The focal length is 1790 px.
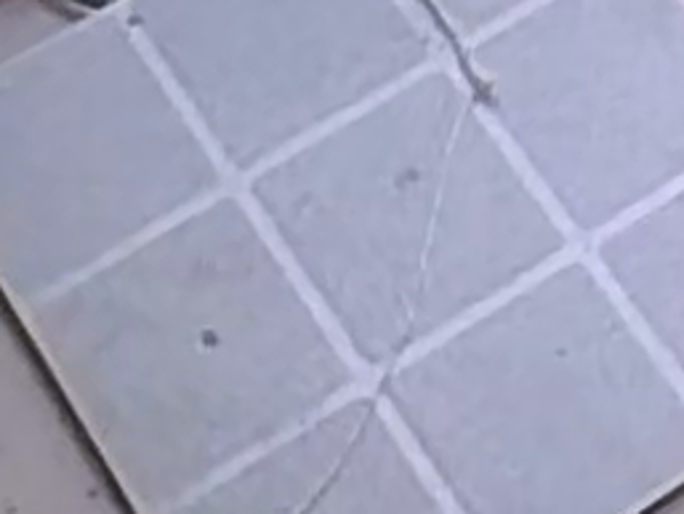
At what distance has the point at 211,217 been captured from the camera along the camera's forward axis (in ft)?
1.99

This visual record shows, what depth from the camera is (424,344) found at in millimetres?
582

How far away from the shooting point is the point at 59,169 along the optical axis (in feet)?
2.04

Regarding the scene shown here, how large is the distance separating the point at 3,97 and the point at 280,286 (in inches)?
4.81

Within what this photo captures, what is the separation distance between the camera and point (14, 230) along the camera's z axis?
618 millimetres

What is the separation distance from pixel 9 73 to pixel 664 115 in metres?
0.23

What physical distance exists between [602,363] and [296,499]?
0.11 metres

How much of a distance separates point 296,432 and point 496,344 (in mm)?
70

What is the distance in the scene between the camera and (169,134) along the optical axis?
2.020 ft

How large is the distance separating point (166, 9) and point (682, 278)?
0.20 m

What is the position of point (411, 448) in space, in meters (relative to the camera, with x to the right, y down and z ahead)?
(0.022, 0.061, 0.571)

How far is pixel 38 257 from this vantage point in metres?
0.61

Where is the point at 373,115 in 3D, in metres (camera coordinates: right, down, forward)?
(0.011, -0.048, 0.614)

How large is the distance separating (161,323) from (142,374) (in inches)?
0.70

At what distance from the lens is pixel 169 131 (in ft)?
2.02

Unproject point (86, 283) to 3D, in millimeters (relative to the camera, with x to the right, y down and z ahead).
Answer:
(-84, 9, 607)

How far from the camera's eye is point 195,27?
0.63 m

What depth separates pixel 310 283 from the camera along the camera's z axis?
594 mm
